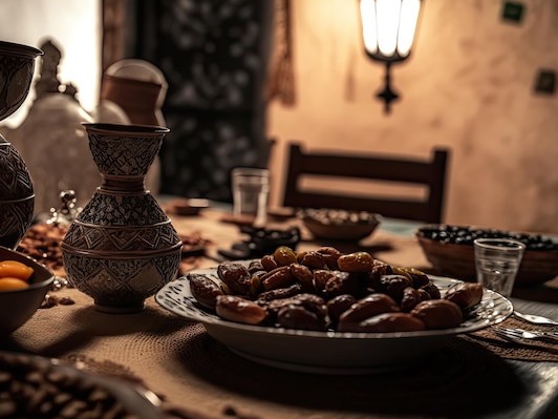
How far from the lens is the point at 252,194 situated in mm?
1808

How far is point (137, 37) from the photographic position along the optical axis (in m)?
3.71

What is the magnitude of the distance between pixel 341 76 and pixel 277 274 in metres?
2.96

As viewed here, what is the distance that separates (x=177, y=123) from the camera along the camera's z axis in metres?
3.76

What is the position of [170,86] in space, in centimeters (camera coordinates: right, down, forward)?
(-50, -57, 375)

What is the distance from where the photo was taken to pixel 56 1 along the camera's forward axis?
11.3ft

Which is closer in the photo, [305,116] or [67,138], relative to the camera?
[67,138]

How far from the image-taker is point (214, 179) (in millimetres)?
3801

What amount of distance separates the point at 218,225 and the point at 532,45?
2.14 m

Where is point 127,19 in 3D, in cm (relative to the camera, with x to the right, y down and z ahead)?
(-67, -84, 362)

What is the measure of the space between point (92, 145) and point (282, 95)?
2742 millimetres

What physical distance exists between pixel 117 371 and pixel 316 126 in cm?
313

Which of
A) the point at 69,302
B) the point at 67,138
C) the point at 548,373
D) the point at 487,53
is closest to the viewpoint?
the point at 548,373

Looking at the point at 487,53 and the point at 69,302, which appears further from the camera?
the point at 487,53

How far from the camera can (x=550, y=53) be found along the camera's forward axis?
133 inches

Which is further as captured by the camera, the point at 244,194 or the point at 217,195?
the point at 217,195

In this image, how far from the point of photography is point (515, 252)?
117 cm

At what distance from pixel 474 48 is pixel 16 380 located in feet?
10.4

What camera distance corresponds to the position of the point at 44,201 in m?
1.46

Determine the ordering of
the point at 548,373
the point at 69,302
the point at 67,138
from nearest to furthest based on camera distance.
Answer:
the point at 548,373
the point at 69,302
the point at 67,138

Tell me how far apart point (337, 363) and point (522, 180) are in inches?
114

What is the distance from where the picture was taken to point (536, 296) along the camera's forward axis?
1.25 m

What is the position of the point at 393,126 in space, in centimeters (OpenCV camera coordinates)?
(52, -37, 367)
